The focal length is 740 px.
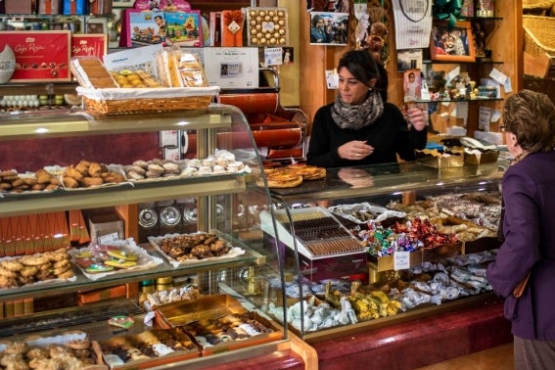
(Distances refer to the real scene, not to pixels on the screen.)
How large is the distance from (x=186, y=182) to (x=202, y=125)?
223mm

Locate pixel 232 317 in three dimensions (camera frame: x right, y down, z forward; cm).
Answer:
(-17, 50, 277)

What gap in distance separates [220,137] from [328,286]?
768 millimetres

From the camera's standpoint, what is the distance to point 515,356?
286 cm

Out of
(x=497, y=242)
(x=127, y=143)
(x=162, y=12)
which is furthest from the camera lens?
(x=162, y=12)

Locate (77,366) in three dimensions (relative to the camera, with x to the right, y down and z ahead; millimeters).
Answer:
(-623, 567, 2311)

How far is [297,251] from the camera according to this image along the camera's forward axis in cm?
266

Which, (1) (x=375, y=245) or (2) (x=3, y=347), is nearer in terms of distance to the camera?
(2) (x=3, y=347)

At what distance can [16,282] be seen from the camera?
2370 millimetres

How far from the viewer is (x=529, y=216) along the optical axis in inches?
103

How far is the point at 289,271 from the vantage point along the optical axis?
2735 millimetres

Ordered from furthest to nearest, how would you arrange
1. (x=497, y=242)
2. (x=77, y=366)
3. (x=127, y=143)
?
(x=497, y=242)
(x=127, y=143)
(x=77, y=366)

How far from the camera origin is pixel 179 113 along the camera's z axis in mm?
2659

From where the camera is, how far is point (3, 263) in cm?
241

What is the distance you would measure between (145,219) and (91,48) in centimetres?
204

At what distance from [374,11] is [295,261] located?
3.21 meters

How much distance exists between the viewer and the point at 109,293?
3.13 meters

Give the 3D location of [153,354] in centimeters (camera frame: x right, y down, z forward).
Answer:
(-41, 56, 245)

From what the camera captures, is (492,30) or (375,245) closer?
(375,245)

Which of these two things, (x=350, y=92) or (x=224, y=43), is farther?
(x=224, y=43)

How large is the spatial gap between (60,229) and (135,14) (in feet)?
6.77

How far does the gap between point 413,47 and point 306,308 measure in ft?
10.6

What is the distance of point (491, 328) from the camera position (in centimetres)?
305
